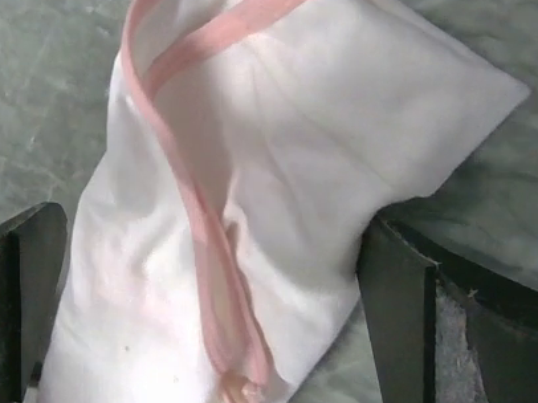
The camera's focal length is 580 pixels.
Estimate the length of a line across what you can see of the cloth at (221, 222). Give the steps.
True span: about 9.1 cm
Edge pixels: (107, 133), (345, 319)
Apparent span = sqrt((345 - 107)^2 + (319 - 133)^2) = 302 px
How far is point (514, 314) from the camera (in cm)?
7.6
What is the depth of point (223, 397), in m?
0.185
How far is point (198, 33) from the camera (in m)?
0.157
